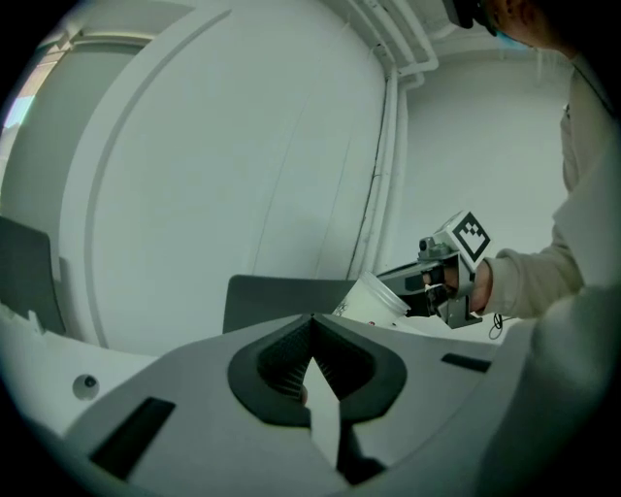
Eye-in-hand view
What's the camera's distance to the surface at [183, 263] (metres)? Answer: 0.301 m.
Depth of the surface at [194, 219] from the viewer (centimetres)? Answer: 30.3 cm.
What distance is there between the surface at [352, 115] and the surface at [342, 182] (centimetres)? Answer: 39.1 cm.
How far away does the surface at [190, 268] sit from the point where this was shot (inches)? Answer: 12.3 in.
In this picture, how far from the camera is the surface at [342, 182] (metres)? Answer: 0.614 m.
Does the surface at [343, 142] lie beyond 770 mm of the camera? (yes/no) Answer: No.
